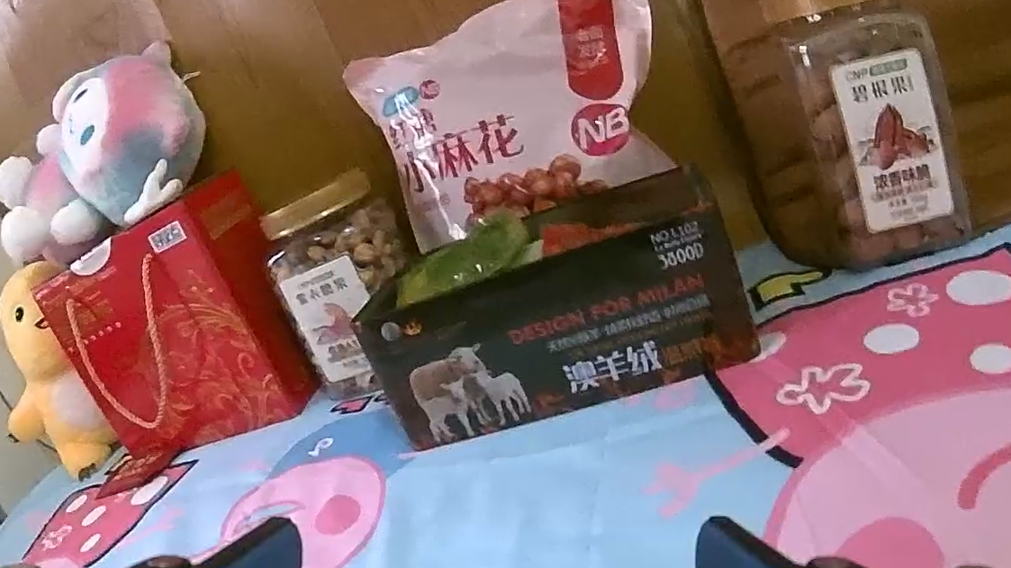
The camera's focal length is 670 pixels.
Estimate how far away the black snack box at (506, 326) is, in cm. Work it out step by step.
True span ≈ 19.6 cm
Opposite edges: (373, 367), (735, 257)
Span in pixels = √((735 - 373)² + (367 - 257)²) = 378 px
Depth = focal length × true span / span in pixels = 670 × 19.6 / 378 = 34.7 cm
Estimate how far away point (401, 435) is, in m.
0.41
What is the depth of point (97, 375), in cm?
52.1
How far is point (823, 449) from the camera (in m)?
0.24
